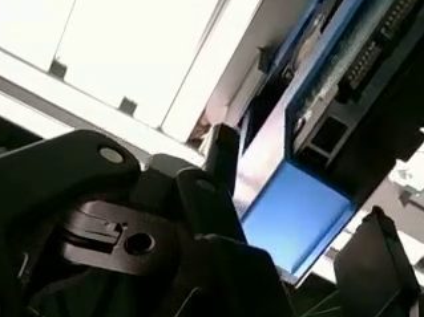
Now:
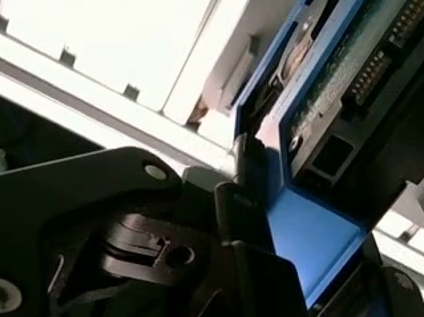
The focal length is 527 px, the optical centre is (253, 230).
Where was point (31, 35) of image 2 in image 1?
[17, 44]
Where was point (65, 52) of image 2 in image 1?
[56, 62]
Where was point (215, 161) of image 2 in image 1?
hidden
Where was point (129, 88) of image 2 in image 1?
[125, 101]
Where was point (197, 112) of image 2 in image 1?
[199, 128]
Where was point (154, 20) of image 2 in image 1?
[153, 29]
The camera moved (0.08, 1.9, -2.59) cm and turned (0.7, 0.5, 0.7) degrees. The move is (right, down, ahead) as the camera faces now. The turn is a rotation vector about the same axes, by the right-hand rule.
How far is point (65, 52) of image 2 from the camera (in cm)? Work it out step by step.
Match in image 1: (56, 62)
Lens distortion: small
Corrected for the turn = (56, 62) rotated by (-0.7, -0.5, -0.7) degrees = (49, 71)
Shift in y = 71 - 52 = 19 px
Pixels from centre = 71 - 230 = -159 px
Depth = (focal length · move down - pixels from centre · move ahead) / shift = (527 · 1.9 - (-159) · (-2.59)) / 19 = (1001.3 - 411.81) / 19 = 589.49 / 19 = 31.0 cm
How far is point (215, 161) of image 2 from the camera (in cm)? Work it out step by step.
Match in image 1: hidden, so can't triangulate
Depth ≈ 33.1 cm
